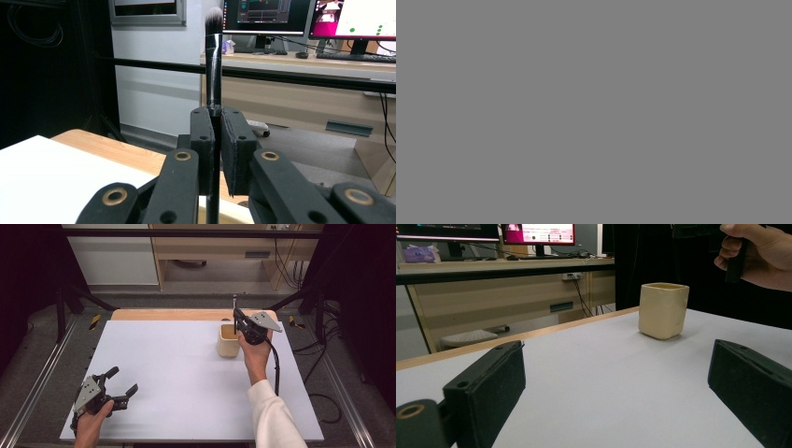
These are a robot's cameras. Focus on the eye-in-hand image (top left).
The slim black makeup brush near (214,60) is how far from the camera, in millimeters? 98
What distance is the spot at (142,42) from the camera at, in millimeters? 1478
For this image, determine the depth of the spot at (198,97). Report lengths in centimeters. 146
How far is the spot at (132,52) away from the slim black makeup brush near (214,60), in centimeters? 159
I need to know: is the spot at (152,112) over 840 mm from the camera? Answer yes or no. yes
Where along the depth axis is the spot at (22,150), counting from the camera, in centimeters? 46
